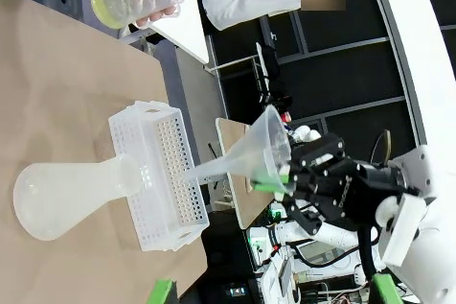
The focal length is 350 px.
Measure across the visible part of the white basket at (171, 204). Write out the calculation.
Physical size: about 29.1 cm
Edge pixels: (140, 102), (178, 249)
Apparent size = sqrt((178 - 140)^2 + (249 - 102)^2) = 152 px
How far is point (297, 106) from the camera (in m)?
4.639
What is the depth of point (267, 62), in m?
4.242
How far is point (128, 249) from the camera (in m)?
0.593
